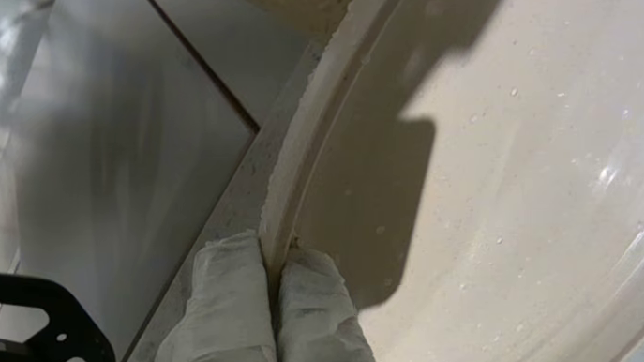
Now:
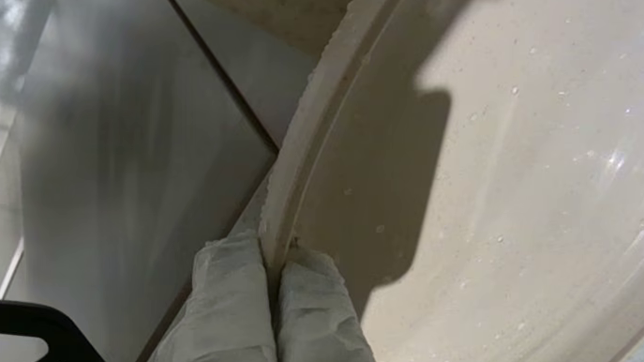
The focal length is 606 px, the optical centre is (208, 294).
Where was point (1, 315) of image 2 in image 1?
[5, 286]
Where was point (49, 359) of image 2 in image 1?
[50, 330]
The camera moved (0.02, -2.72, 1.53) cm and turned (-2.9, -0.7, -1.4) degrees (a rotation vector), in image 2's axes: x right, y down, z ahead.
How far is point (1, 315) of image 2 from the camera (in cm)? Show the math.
Same point in image 1: (5, 286)
Lens distortion: small
Without the rotation = (5, 286) rotated by (2.9, 0.7, 1.4) degrees = (13, 251)
Parallax in y = 251 − 315 = -64 px
Pixels from centre = 251 − 294 = -43 px
Depth = (focal length × move down − pixels from centre × move ahead) ÷ parallax = (606 × (-2.72) − (-43) × 1.53) ÷ (-64) = (-1648.32 − (-65.79)) ÷ (-64) = -1582.53 ÷ (-64) = 24.7 cm
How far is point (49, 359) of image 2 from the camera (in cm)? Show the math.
Same point in image 1: (50, 330)
Lens distortion: small
Without the rotation = (50, 330) rotated by (2.9, 0.7, 1.4) degrees = (58, 295)
Parallax in y = 295 − 359 = -64 px
Pixels from centre = 295 − 294 = 1 px
Depth = (focal length × move down − pixels from centre × move ahead) ÷ parallax = (606 × (-2.72) − 1 × 1.53) ÷ (-64) = (-1648.32 − 1.53) ÷ (-64) = -1649.85 ÷ (-64) = 25.8 cm
